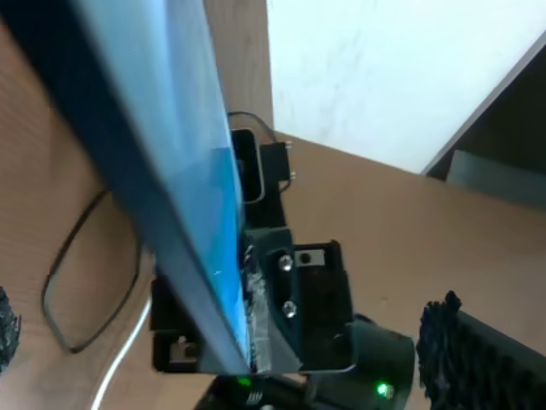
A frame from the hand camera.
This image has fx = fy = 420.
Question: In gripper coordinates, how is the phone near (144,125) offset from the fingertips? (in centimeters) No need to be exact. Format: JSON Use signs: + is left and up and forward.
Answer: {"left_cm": 1, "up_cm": 5, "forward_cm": -2}

